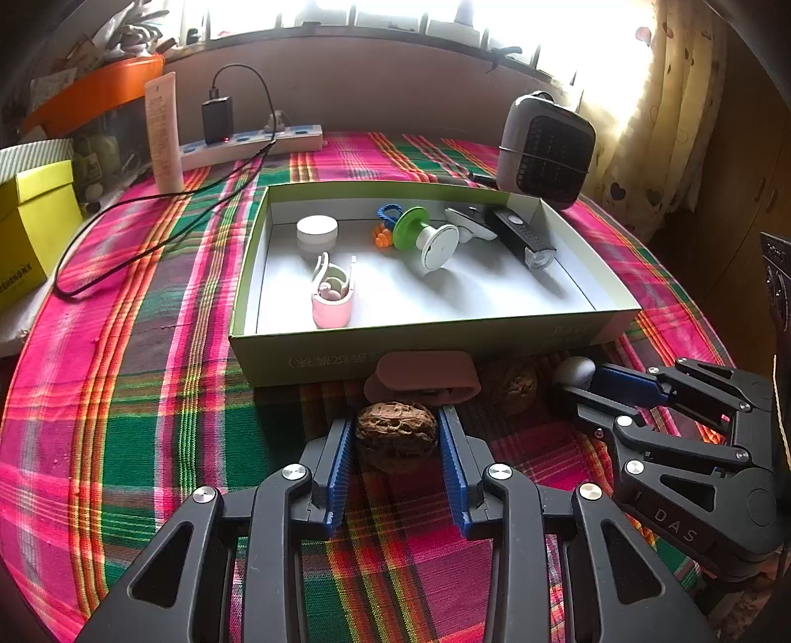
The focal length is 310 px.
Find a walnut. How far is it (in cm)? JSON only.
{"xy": [396, 434], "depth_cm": 9.9}
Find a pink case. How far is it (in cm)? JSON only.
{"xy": [432, 378], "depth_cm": 12.1}
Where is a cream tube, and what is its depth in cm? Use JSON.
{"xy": [171, 172], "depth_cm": 22.7}
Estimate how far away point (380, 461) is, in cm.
10.4
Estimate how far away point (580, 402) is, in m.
0.124
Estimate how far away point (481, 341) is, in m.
0.135
